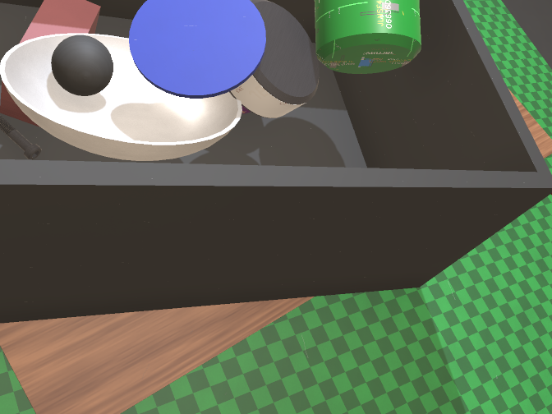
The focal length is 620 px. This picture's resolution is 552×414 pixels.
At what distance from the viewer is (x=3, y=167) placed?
10.75 inches

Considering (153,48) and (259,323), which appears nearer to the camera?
(153,48)

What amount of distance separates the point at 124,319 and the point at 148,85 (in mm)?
183

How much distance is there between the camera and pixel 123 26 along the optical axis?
57.4 cm

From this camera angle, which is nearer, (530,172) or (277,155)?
(530,172)

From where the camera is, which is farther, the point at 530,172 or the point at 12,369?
the point at 530,172

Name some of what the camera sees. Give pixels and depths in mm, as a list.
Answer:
- bolt [12,133]: 462 mm
- ball [82,65]: 427 mm
- coaster [197,45]: 425 mm

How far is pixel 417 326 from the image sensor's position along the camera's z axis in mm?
536

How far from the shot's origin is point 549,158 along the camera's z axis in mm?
741

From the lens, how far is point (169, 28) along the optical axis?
0.429 m

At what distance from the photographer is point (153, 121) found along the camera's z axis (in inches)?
18.12

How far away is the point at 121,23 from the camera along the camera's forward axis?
1.888 feet

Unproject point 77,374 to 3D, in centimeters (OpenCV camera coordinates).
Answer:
(-12.9, 10.9, 40.5)

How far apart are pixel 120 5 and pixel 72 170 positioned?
1.078 feet

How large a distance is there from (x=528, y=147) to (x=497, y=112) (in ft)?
0.123

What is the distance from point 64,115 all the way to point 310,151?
23.7 centimetres

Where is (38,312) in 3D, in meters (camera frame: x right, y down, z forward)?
(-0.154, 0.068, 0.402)

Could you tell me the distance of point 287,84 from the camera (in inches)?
17.75
